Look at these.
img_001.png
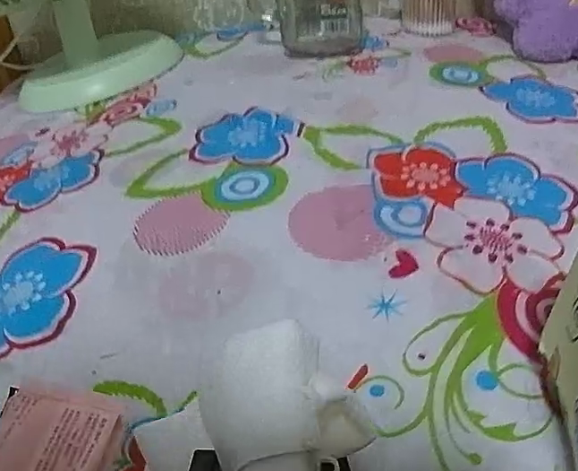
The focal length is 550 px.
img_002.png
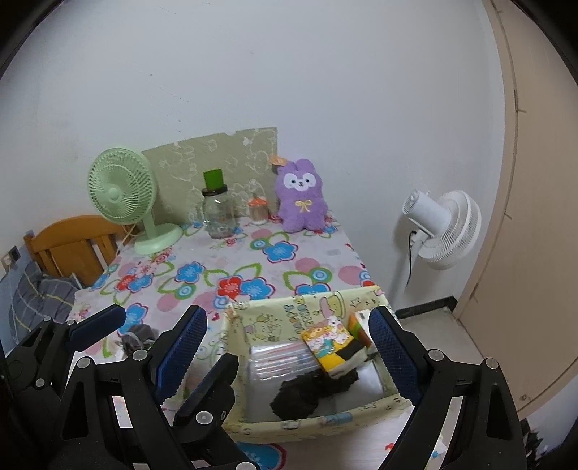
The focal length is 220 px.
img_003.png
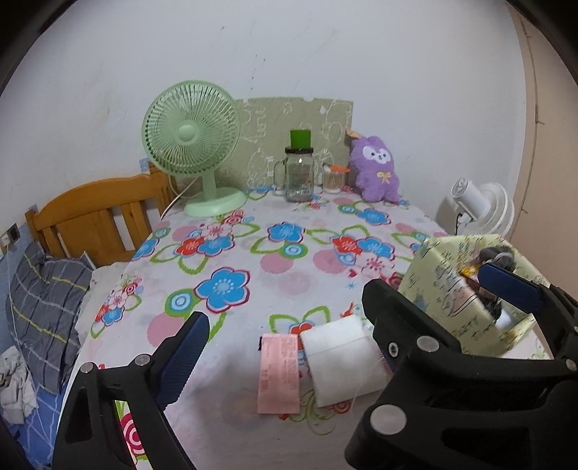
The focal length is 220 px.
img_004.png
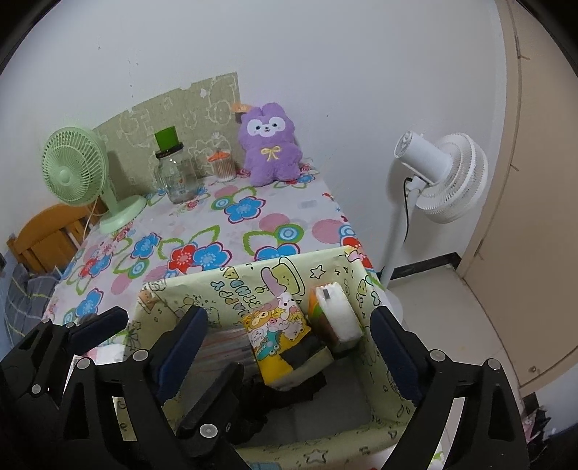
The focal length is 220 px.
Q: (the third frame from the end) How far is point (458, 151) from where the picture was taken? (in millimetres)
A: 638 mm
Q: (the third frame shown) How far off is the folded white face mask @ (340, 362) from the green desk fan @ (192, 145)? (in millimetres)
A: 440 mm
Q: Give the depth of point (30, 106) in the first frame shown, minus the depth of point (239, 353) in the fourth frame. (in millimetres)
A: 306 mm
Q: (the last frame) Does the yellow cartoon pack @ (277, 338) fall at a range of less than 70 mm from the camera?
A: no
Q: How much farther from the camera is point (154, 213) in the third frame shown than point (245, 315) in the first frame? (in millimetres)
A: 420 mm
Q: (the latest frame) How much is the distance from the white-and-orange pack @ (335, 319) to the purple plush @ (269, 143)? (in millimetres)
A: 429 mm
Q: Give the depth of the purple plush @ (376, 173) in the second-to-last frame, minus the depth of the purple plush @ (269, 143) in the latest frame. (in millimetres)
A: 74 mm
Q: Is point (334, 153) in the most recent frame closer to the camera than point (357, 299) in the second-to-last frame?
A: no
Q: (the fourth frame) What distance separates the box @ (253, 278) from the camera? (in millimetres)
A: 183 mm
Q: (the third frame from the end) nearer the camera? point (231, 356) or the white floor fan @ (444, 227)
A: point (231, 356)
